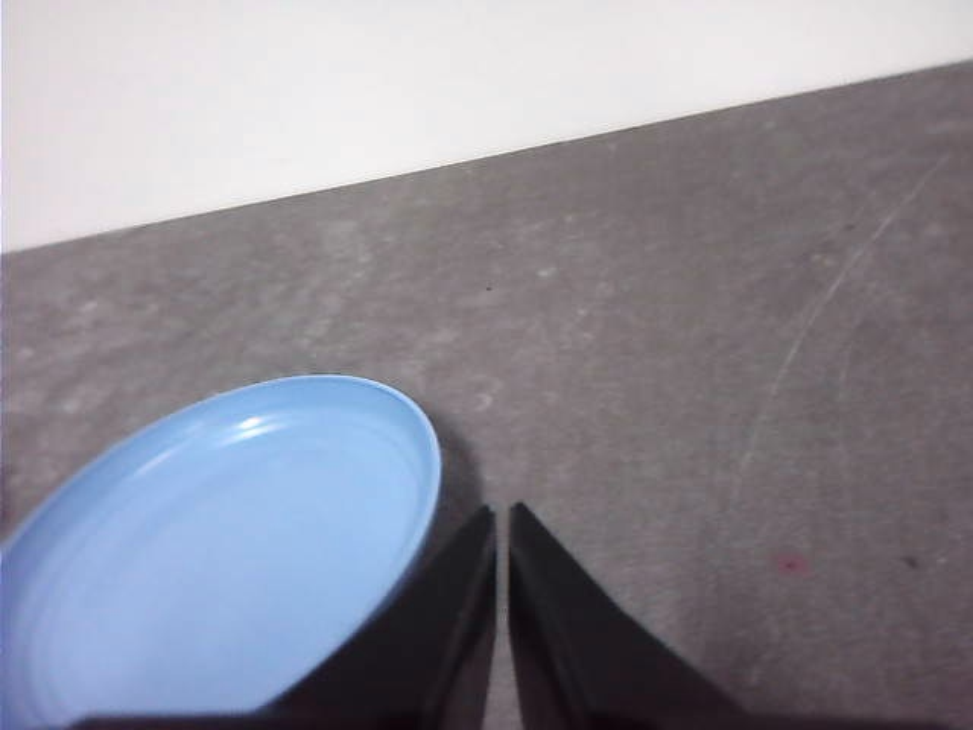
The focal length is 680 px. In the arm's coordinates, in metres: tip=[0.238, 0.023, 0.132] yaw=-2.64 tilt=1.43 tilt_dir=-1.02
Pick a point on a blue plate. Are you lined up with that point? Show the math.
Blue plate: at (213, 554)
Going straight down, the gripper lands: below the picture
Offset right in the picture ~ -0.160 m
Offset up in the picture ~ 0.130 m
Picture right, in the arm's axes = (cos(yaw), sin(yaw)) = (cos(-2.64), sin(-2.64)) = (-0.877, -0.481)
Picture up, in the arm's axes = (-sin(yaw), cos(yaw)) = (0.481, -0.877)
Move = offset right * picture right + offset up * picture up = -0.160 * (-0.877, -0.481) + 0.130 * (0.481, -0.877) = (0.203, -0.037) m
Goal = tip + move = (0.238, 0.023) + (0.203, -0.037) = (0.441, -0.014) m
Distance to move = sqrt(0.203**2 + (-0.037)**2) = 0.206 m
Lined up (within 0.02 m)? 0.206 >= 0.02, so no
